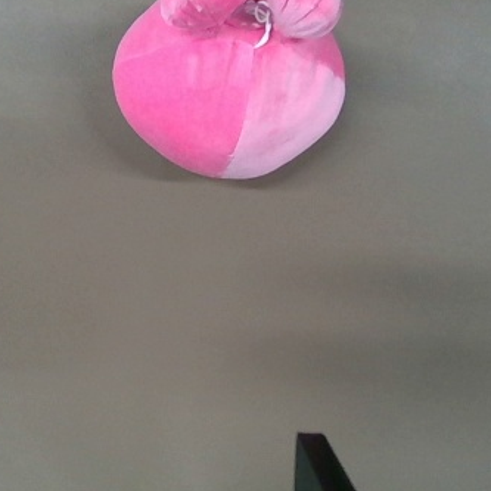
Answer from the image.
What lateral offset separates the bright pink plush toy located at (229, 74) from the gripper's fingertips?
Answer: Right by 53 mm.
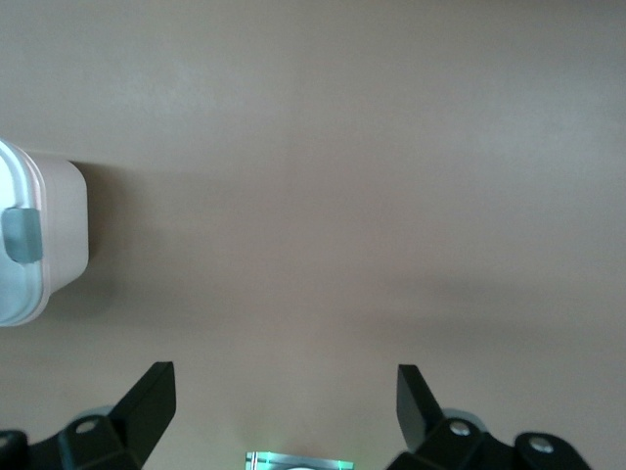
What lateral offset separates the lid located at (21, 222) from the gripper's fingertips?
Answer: Left by 330 mm.
